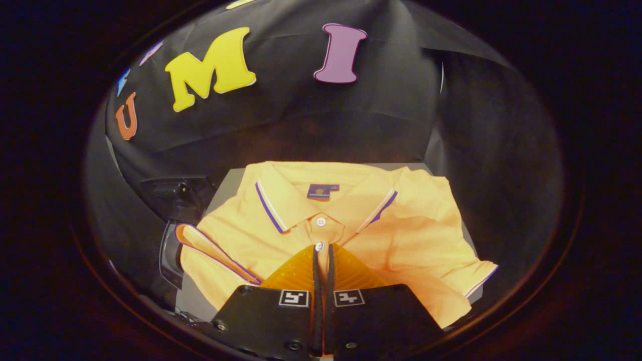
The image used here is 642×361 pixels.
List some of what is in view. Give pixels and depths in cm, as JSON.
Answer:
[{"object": "grey bench", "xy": [230, 180], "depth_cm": 26.1}]

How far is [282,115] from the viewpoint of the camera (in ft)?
1.587

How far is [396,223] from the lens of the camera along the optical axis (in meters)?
0.156

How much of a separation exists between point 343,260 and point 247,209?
0.134 meters

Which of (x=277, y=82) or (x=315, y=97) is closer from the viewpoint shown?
(x=277, y=82)

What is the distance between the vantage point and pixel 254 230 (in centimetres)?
15.8

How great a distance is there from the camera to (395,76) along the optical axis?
1.188 ft

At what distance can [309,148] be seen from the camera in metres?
0.599

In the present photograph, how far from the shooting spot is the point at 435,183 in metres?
0.186

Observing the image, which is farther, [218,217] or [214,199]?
[214,199]

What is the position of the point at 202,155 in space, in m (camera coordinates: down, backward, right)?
(-0.137, -0.547, -0.543)

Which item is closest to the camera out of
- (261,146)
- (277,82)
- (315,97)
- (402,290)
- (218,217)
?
(402,290)

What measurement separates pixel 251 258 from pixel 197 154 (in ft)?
2.225

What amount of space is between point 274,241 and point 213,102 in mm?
567

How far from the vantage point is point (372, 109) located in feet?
1.570

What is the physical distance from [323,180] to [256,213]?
9.7cm

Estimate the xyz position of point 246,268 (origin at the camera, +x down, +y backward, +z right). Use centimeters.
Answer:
(9.7, -12.2, -7.7)

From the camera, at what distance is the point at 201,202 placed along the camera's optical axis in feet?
1.049
